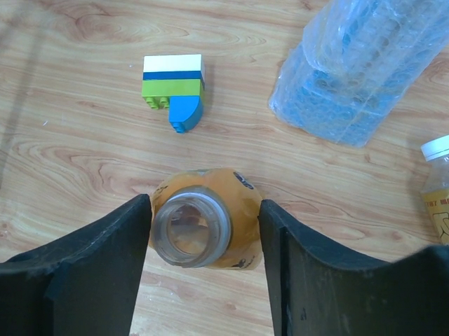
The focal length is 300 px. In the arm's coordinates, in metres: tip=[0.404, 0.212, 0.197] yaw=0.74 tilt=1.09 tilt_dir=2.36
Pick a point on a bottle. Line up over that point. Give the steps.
Bottle: pixel (205, 230)
Going straight down, the gripper lands at: (203, 202)
Error right in the picture ≈ 0.003 m
Error up in the picture ≈ -0.015 m
Picture right, in the arm's axes = (cos(yaw), sin(yaw)) = (cos(0.74), sin(0.74)) = (0.738, 0.674)
Picture up, in the arm's axes = (-sin(yaw), cos(yaw)) = (-0.674, 0.738)
Move = error right × picture right + error up × picture up = 0.003 × (0.738, 0.674) + (-0.015) × (-0.674, 0.738) = (0.012, -0.009) m
Goal = tip + move = (0.404, 0.212) + (0.012, -0.009) = (0.416, 0.203) m
Length of the move = √(0.012² + (-0.009)²) = 0.015 m
Lined up before the move (within 0.02 m)? 0.015 < 0.02, so yes
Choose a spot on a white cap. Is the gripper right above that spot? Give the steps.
White cap: pixel (440, 147)
Going straight down, the gripper lands at: (203, 202)
Error right in the picture ≈ 0.201 m
Error up in the picture ≈ 0.058 m
Picture right, in the arm's axes = (cos(yaw), sin(yaw)) = (cos(0.74), sin(0.74)) = (0.738, 0.674)
Picture up, in the arm's axes = (-sin(yaw), cos(yaw)) = (-0.674, 0.738)
Move = error right × picture right + error up × picture up = 0.201 × (0.738, 0.674) + 0.058 × (-0.674, 0.738) = (0.109, 0.178) m
Goal = tip + move = (0.404, 0.212) + (0.109, 0.178) = (0.513, 0.390) m
Length of the move = √(0.109² + 0.178²) = 0.209 m
Lined up (within 0.02 m)? 0.209 ≥ 0.02, so no
